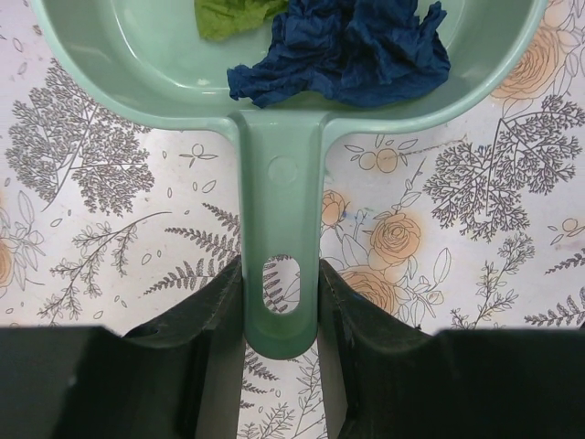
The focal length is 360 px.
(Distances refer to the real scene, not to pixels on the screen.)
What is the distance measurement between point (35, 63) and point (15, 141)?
0.05 meters

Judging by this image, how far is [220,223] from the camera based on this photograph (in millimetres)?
205

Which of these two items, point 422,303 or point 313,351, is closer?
point 313,351

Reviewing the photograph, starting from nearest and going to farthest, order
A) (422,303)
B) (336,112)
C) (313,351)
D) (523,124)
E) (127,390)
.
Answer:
(127,390) < (313,351) < (336,112) < (523,124) < (422,303)

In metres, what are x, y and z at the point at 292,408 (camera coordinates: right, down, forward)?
(0.004, 0.117, 0.225)

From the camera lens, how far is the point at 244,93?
11.4cm

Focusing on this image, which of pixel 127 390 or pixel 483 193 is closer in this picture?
pixel 127 390

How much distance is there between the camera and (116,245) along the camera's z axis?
0.21 m

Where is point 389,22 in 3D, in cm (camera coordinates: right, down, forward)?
(3.0, -5.7, 10.2)

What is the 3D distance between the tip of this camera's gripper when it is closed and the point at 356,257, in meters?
0.07

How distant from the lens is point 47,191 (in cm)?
21.1

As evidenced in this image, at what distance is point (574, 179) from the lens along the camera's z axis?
0.598ft

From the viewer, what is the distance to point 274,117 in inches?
4.30

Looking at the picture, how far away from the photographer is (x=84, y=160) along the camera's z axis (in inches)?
8.08

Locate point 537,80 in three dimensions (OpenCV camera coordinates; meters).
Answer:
(0.125, -0.070, 0.175)

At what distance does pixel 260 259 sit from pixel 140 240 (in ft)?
0.39

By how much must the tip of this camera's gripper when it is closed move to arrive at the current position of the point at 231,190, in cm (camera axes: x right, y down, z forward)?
(-2.9, -3.6, 5.1)

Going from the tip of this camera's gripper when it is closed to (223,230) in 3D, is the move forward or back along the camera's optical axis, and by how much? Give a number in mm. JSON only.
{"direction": "forward", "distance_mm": 56}

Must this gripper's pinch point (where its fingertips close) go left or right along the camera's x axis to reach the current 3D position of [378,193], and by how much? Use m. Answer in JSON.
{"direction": "right", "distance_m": 0.052}

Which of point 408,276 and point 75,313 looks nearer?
point 408,276

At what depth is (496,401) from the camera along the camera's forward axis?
0.03m

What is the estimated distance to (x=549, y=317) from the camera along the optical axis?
0.20 metres

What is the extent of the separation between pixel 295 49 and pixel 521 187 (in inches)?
5.78

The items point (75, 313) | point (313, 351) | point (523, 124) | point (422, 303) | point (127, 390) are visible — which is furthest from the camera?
point (75, 313)

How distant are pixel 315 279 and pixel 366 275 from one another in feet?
0.31

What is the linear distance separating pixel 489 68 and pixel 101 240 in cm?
21.1

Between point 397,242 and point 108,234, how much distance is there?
0.551 feet
